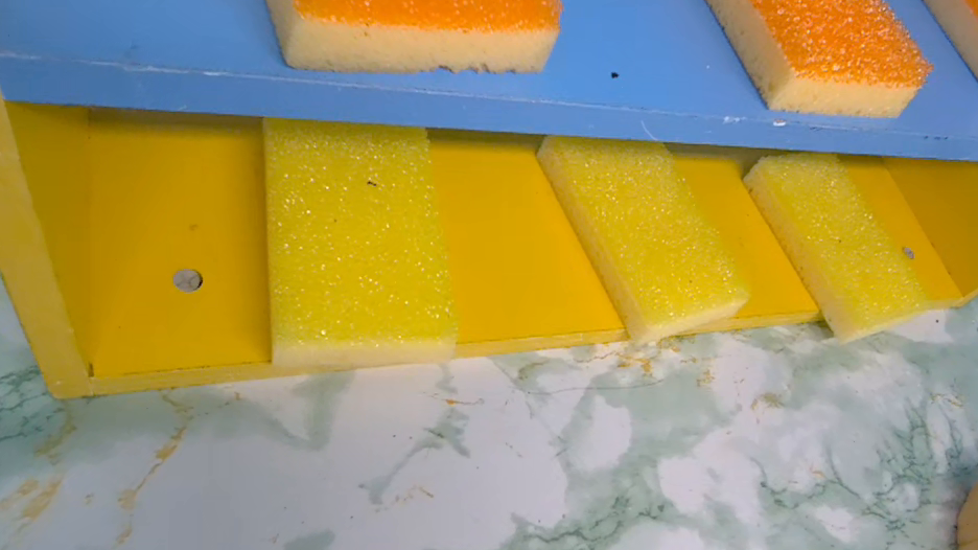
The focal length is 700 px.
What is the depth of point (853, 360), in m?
0.422
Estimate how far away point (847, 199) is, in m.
0.442
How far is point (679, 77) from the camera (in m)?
0.233
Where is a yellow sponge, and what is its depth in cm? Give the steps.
Pixel: (350, 186)
Opposite edges: (268, 246), (445, 238)
Size in the image = sqrt((445 - 268)**2 + (246 - 238)**2) = 177 px
Actual size ~ 7.0 cm
Depth = focal length * actual size / size in the image = 700 * 7.0 / 177 = 27.7 cm
